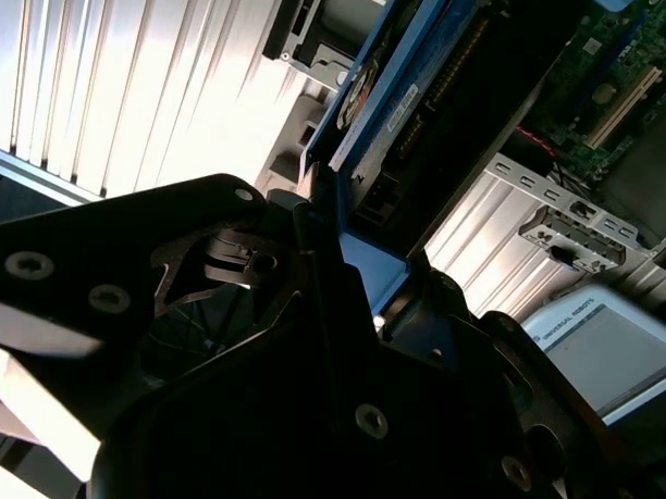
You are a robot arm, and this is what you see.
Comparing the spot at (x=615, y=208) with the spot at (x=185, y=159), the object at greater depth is the spot at (x=185, y=159).
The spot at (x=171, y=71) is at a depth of 465 mm.
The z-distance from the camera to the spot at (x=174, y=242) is 87 mm.
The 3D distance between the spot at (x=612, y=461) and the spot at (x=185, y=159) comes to 514 mm.
